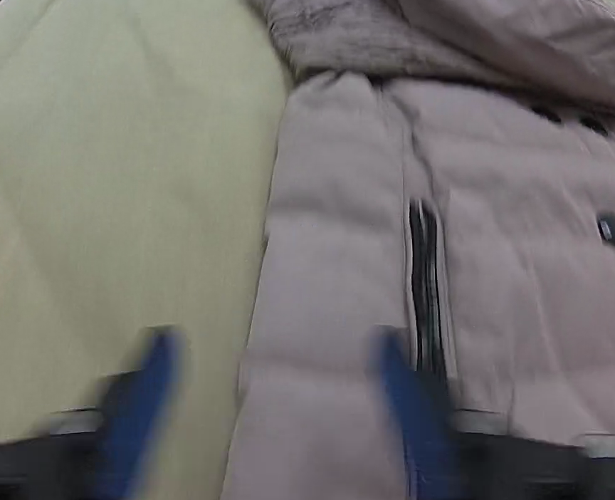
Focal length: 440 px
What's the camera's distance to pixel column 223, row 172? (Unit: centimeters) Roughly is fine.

31

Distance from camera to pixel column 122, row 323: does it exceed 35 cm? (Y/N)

N

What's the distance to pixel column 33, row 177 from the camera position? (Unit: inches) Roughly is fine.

11

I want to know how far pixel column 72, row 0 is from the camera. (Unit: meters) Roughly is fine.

0.46

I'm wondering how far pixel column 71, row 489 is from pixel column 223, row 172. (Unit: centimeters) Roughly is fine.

26

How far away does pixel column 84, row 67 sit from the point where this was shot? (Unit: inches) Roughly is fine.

15

